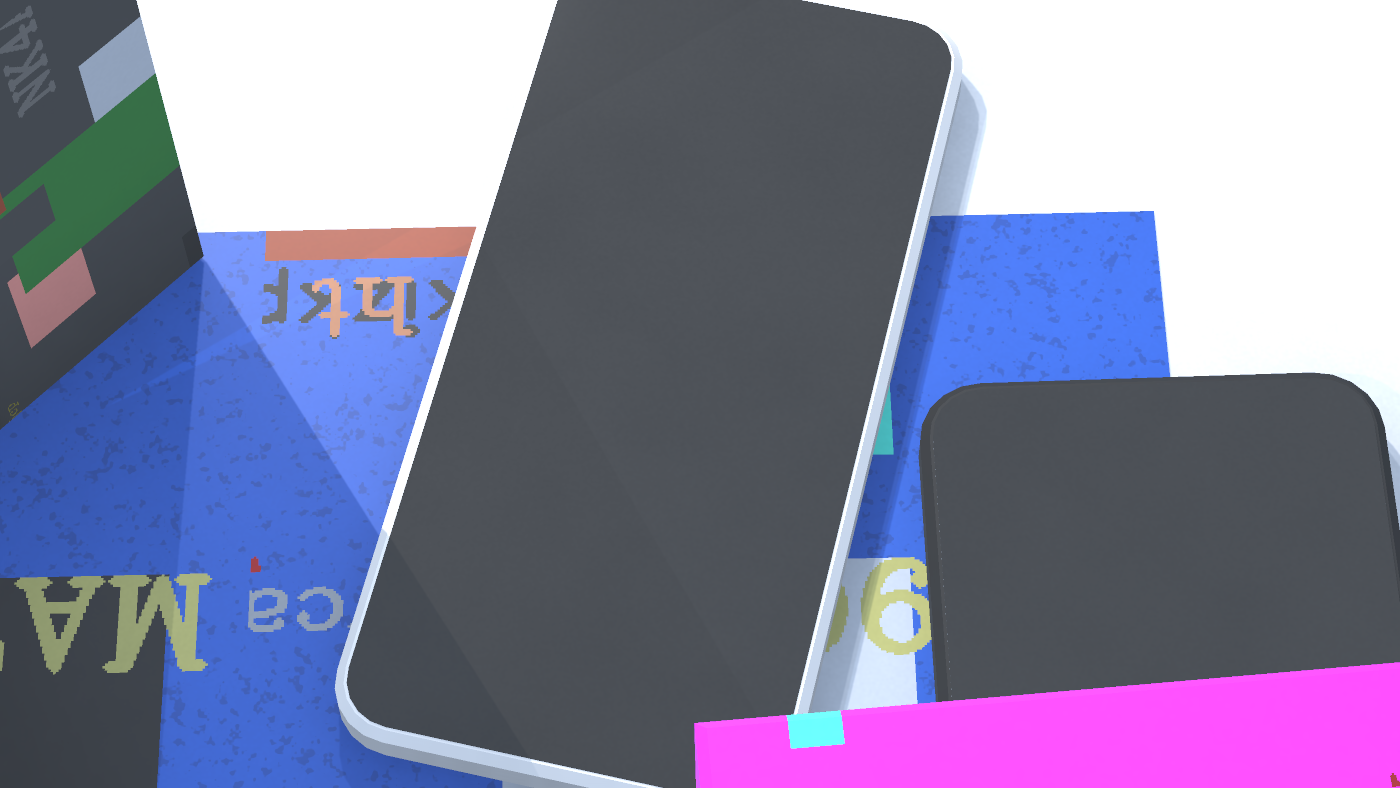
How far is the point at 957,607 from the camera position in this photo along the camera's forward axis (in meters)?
0.540

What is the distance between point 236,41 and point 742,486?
128mm

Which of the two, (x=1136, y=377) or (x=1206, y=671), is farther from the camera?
(x=1136, y=377)

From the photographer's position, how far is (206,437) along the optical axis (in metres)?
0.565

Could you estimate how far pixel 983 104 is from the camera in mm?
595

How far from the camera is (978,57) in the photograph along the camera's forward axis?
1.967ft

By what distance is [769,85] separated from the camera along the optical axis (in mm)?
587

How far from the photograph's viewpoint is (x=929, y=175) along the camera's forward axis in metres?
0.578

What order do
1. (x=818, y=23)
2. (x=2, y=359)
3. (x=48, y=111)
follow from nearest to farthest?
(x=48, y=111) → (x=2, y=359) → (x=818, y=23)

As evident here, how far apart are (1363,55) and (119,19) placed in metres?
0.219

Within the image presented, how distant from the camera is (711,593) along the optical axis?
1.775ft

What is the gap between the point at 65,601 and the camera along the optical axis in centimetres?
55.1

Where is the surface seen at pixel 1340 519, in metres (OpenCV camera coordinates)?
(0.101, 0.020, 0.546)

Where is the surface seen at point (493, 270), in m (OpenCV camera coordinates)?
(-0.034, -0.020, 0.570)

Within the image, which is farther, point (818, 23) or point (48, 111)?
point (818, 23)

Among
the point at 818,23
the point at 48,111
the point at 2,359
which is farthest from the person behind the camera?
the point at 818,23

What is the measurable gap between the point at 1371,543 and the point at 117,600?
19.9cm

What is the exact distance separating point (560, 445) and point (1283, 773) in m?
0.327

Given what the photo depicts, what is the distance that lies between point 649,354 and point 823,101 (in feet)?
0.187

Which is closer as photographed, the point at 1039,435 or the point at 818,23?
the point at 1039,435

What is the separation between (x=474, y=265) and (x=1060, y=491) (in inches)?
4.08

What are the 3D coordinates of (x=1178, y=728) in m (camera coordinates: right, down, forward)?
(0.033, 0.023, 0.235)

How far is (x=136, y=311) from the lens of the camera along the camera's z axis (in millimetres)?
575
